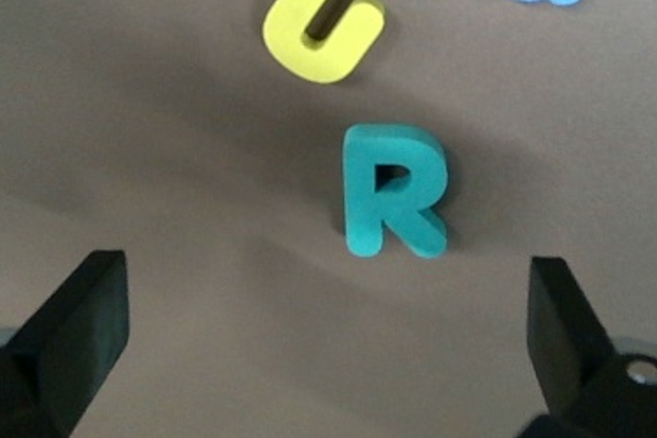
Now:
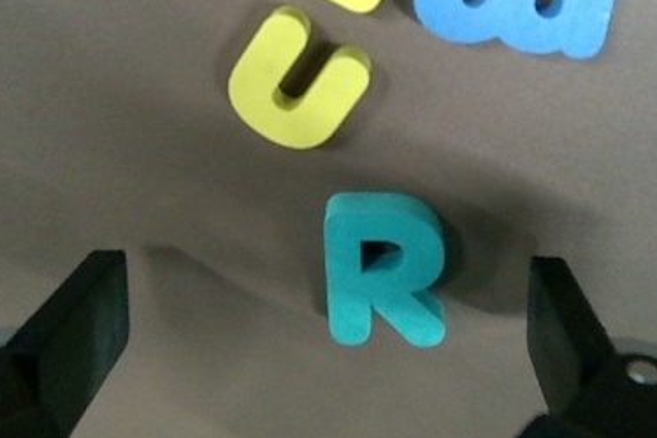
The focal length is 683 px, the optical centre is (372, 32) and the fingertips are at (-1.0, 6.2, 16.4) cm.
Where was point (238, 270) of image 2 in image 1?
[266, 190]
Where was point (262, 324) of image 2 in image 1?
[286, 239]
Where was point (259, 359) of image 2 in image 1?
[283, 270]
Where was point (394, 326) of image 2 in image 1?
[402, 240]
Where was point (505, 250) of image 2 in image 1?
[496, 176]
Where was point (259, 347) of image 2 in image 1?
[283, 259]
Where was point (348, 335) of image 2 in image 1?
[362, 247]
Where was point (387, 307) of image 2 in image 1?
[396, 223]
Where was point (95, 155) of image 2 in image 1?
[142, 92]
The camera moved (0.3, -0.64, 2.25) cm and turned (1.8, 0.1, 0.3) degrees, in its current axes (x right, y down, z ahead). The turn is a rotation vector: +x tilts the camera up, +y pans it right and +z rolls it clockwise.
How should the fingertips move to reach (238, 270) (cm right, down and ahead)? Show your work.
Same point in image 1: (266, 190)
Lens distortion: small
Corrected for the turn = (266, 190) rotated by (-1.8, -0.1, -0.3) degrees = (265, 213)
Disparity in y = 213 − 270 = -57 px
Pixels from centre = 213 − 32 = 181 px
Depth = (focal length × move down − pixels from centre × move ahead) ÷ disparity = (683 × (-0.64) − 181 × 2.25) ÷ (-57) = (-437.12 − 407.25) ÷ (-57) = -844.37 ÷ (-57) = 14.8 cm
Right of the camera = (x − centre x) × depth ÷ focal length = (238 − 372) × 14.8 ÷ 683 = -2.9 cm
Down from the camera = (y − centre y) × depth ÷ focal length = (270 − 32) × 14.8 ÷ 683 = 5.2 cm
From the fingertips = (right, down, depth) − fingertips = (-2.9, 5.2, 14.8) − (-1.0, 6.2, 16.4) = (-1.9, -1.0, -1.6) cm
If I closed now, would that point be between the fingertips? maybe
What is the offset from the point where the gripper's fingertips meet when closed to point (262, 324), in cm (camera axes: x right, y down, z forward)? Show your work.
Same point in image 1: (286, 239)
Lens distortion: small
Corrected for the turn = (286, 239) rotated by (-1.8, -0.1, -0.3) degrees = (285, 263)
Disparity in y = 263 − 324 = -61 px
Pixels from centre = 263 − 32 = 231 px
Depth = (focal length × move down − pixels from centre × move ahead) ÷ disparity = (683 × (-0.64) − 231 × 2.25) ÷ (-61) = (-437.12 − 519.75) ÷ (-61) = -956.87 ÷ (-61) = 15.7 cm
Right of the camera = (x − centre x) × depth ÷ focal length = (262 − 372) × 15.7 ÷ 683 = -2.5 cm
Down from the camera = (y − centre y) × depth ÷ focal length = (324 − 32) × 15.7 ÷ 683 = 6.7 cm
From the fingertips = (right, down, depth) − fingertips = (-2.5, 6.7, 15.7) − (-1.0, 6.2, 16.4) = (-1.5, 0.5, -0.7) cm
If I closed now, would that point be between the fingertips? yes
